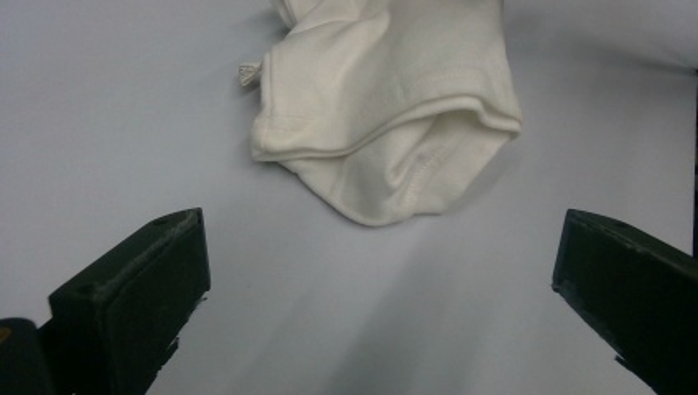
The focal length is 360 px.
how far between the spot at (38, 78) and the garment located at (387, 106)
In inches, please.
Answer: approximately 7.2 in
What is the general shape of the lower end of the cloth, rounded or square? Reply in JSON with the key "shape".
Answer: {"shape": "rounded"}
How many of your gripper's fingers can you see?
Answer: Two fingers
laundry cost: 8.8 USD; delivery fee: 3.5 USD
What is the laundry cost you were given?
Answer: 8.8 USD
Of the spot at (195, 275) and the spot at (463, 60), which lies nearer to the camera?
Answer: the spot at (195, 275)
Figure out whether the garment located at (387, 106) or the spot at (641, 331) is nearer the camera.
Answer: the spot at (641, 331)
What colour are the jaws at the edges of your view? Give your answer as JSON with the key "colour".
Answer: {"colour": "black"}
